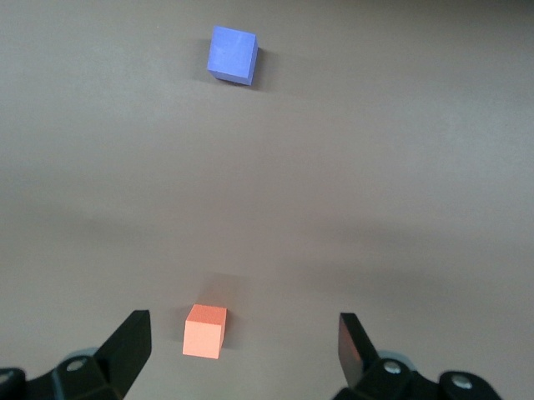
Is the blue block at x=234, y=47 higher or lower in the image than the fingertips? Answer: higher
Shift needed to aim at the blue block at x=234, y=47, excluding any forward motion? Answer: left 3.4cm, up 24.0cm
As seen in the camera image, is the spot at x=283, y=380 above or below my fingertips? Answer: below
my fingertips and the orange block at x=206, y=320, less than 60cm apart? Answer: yes
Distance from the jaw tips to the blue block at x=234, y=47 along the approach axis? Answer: 31.6cm
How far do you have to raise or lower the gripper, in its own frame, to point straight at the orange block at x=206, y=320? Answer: down 18.3cm
